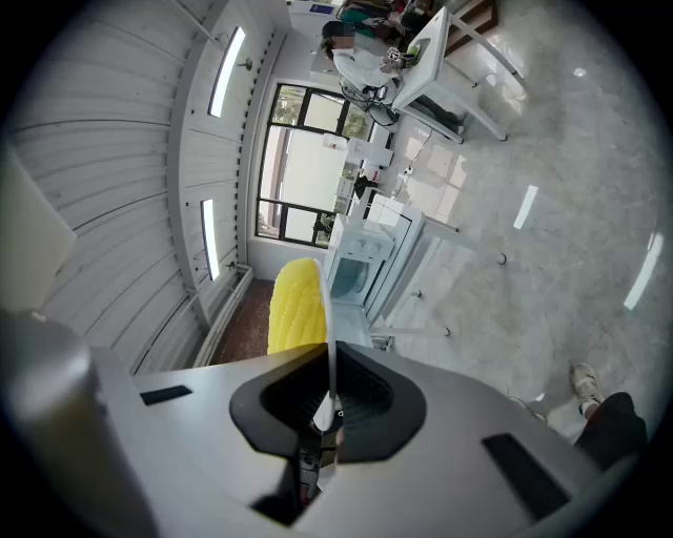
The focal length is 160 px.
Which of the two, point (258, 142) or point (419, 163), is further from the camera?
point (258, 142)

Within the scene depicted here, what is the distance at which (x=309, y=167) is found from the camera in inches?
128.00

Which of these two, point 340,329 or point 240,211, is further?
point 240,211

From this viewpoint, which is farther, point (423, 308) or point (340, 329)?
point (423, 308)

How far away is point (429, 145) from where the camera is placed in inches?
61.77

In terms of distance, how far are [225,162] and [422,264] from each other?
3398 millimetres

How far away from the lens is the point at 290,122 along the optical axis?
2.659 m

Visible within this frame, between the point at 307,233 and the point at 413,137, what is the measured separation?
10.270 feet

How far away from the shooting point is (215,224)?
8.168 ft

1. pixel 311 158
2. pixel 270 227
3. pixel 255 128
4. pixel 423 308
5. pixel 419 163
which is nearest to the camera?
pixel 423 308

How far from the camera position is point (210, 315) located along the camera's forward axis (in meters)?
2.739

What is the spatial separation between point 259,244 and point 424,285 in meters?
3.765

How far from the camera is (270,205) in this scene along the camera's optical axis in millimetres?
3635

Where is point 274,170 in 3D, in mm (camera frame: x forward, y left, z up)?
(3234, 1415, 2256)

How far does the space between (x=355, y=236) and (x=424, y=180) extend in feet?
5.624

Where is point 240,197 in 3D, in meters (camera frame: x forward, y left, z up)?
(3.075, 2.136, 1.581)

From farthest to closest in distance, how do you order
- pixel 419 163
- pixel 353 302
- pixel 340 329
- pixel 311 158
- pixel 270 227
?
pixel 270 227
pixel 311 158
pixel 419 163
pixel 353 302
pixel 340 329

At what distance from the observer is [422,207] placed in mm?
1698

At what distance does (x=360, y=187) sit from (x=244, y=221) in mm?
2706

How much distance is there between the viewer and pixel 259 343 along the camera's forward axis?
9.051 feet

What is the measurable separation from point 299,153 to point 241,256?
114.90 inches

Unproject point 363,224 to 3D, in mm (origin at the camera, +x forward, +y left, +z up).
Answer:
(805, -143, 226)

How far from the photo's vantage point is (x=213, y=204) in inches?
89.77
